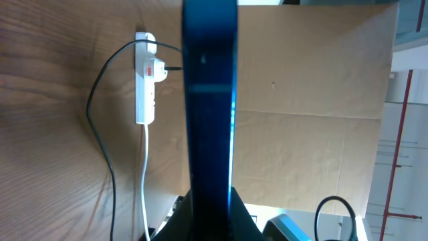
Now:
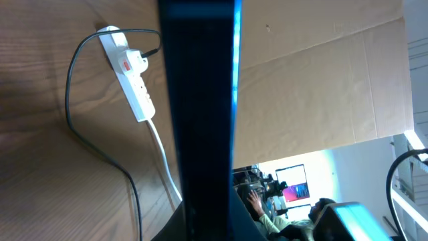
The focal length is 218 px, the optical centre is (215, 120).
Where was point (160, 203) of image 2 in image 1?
[125, 207]
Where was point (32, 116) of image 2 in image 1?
[60, 87]
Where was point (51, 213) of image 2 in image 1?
[38, 180]
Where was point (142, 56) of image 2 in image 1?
[165, 68]
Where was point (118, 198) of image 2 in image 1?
[94, 189]
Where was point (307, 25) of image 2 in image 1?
[306, 95]
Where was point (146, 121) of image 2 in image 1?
[143, 125]
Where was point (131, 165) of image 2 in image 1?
[116, 160]
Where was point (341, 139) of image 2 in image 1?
[302, 204]
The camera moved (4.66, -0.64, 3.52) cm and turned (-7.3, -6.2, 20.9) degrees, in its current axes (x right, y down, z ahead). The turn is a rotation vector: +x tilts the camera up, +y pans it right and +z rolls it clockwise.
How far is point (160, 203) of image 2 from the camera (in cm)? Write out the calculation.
In image 1: (125, 207)
Lens distortion: small
Corrected for the turn = (125, 207) rotated by (7.3, 6.2, -20.9) degrees = (183, 195)
Parallax in x = 183 - 160 = 23 px
Pixels from centre = 183 - 215 = -32 px
Depth = (focal length · move right - pixels from centre · move ahead) / parallax = (218 · 4.66 - (-32) · 3.52) / 23 = (1015.88 - (-112.64)) / 23 = 1128.52 / 23 = 49.1 cm
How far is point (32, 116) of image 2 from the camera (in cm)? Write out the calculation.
In image 1: (60, 87)
Lens distortion: small
Corrected for the turn = (60, 87) rotated by (7.3, 6.2, -20.9) degrees = (85, 113)
Parallax in x = 85 - 32 = 53 px
Pixels from centre = 85 - 215 = -130 px
Depth = (focal length · move right - pixels from centre · move ahead) / parallax = (218 · 4.66 - (-130) · 3.52) / 53 = (1015.88 - (-457.6)) / 53 = 1473.48 / 53 = 27.8 cm
